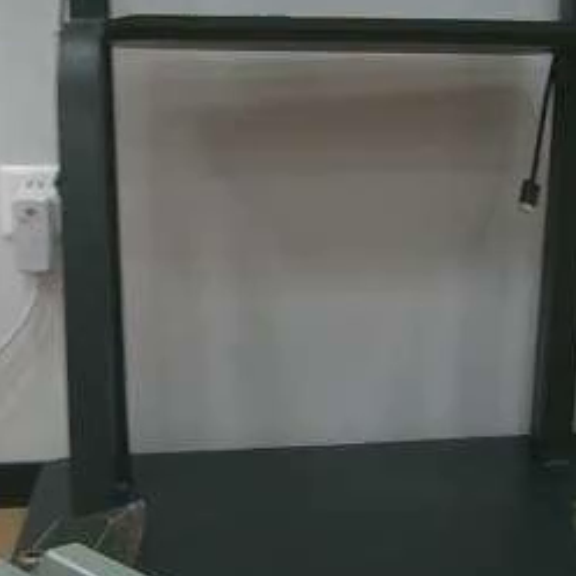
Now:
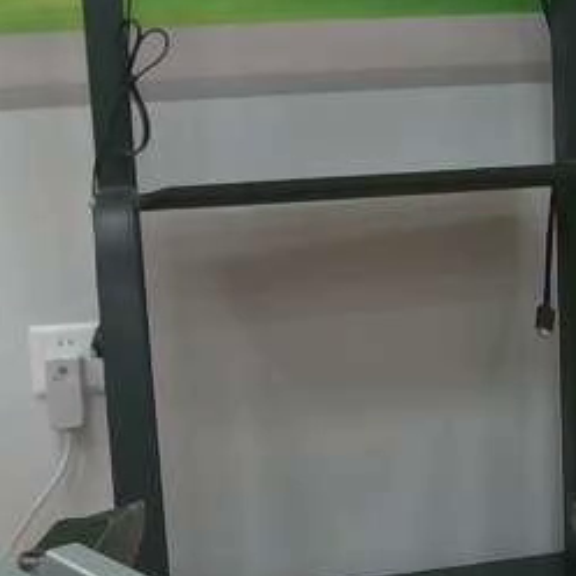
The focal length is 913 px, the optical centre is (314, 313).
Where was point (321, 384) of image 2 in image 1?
[296, 246]
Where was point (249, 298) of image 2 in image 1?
[227, 152]
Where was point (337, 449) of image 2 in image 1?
[309, 314]
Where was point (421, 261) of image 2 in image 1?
[409, 126]
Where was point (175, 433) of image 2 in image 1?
[144, 285]
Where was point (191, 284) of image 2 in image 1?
[168, 133]
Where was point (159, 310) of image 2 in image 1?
[133, 157]
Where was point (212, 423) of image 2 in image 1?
[182, 279]
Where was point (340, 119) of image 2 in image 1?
out of view
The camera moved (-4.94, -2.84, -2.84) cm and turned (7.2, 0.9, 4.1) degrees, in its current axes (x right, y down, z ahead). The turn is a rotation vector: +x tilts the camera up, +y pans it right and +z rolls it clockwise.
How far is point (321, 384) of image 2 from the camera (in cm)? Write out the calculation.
In image 1: (296, 246)
Lens distortion: small
With the camera's turn undone = (296, 246) rotated by (-7.2, -0.9, -4.1) degrees = (281, 363)
Parallax in x = 281 − 321 = -40 px
Pixels from centre = 281 − 314 = -33 px
Depth = (focal length × move right − pixels from centre × move ahead) / parallax = (913 × (-4.94) − (-33) × (-2.84)) / (-40) = (-4510.22 − 93.72) / (-40) = -4603.94 / (-40) = 115.1 cm
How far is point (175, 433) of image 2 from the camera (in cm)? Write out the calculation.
In image 1: (144, 285)
Lens distortion: small
With the camera's turn undone = (144, 285) rotated by (-7.2, -0.9, -4.1) degrees = (131, 413)
Parallax in x = 131 − 175 = -44 px
Pixels from centre = 131 − 314 = -183 px
Depth = (focal length × move right − pixels from centre × move ahead) / parallax = (913 × (-4.94) − (-183) × (-2.84)) / (-44) = (-4510.22 − 519.72) / (-44) = -5029.94 / (-44) = 114.3 cm
